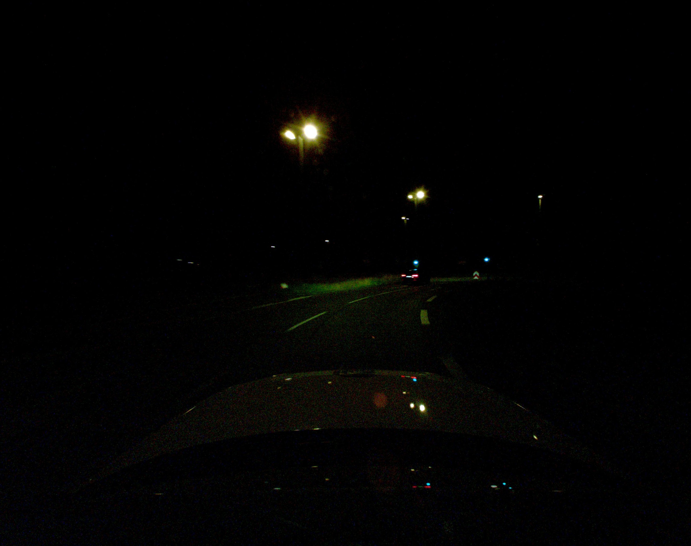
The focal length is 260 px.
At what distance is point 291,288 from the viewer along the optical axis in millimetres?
16080

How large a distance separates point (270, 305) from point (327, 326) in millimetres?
4882

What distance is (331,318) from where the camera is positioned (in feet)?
27.0

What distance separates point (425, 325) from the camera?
7.36 metres

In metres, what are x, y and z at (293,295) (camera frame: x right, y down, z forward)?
(-3.52, 1.47, 16.00)

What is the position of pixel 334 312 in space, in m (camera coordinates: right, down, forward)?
(-0.58, 1.48, 9.53)

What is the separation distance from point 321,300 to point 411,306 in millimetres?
4471

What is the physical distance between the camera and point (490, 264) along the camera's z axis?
2079 inches

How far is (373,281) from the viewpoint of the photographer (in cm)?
2421

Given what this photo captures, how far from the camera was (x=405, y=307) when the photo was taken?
1090 cm

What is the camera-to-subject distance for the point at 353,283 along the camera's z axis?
2131 cm

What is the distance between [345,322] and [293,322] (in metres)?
1.53

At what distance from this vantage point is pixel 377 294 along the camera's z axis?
16.4 meters

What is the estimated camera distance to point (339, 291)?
1849 centimetres

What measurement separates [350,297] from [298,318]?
7.00 m

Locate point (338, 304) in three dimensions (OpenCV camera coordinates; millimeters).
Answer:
(-530, 1490, 11695)
